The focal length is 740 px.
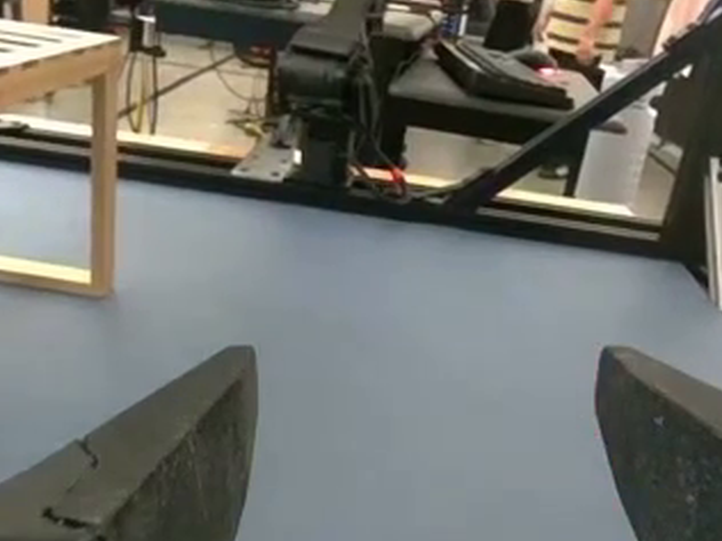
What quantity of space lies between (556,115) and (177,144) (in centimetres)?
55.3

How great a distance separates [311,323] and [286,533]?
0.650 feet

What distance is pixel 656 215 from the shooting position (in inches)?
31.33

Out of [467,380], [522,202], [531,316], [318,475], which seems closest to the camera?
[318,475]

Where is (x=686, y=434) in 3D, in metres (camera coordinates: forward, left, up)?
(0.082, -0.036, -0.018)

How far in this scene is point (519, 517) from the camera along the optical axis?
35.0 cm

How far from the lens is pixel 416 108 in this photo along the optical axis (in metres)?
1.089

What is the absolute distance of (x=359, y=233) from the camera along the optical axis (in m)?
0.670

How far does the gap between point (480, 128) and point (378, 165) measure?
0.345 metres

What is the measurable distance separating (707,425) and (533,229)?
0.655m

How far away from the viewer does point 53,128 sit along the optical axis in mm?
789

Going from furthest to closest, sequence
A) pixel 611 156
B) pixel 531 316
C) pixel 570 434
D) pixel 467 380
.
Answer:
pixel 611 156, pixel 531 316, pixel 467 380, pixel 570 434

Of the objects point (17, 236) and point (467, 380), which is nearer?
point (467, 380)

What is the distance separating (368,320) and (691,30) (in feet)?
1.304

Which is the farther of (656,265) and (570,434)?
(656,265)

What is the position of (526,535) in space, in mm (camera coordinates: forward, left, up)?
(339, -75, -120)

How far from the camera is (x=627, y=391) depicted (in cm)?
9.6

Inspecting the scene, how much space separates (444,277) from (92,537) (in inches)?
21.88

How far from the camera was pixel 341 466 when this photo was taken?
1.202 ft

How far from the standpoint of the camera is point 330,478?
1.174 feet

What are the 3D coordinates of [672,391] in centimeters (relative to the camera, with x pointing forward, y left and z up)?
(8.9, -3.7, -1.4)

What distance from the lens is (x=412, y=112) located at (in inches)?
42.97

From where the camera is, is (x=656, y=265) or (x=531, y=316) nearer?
(x=531, y=316)
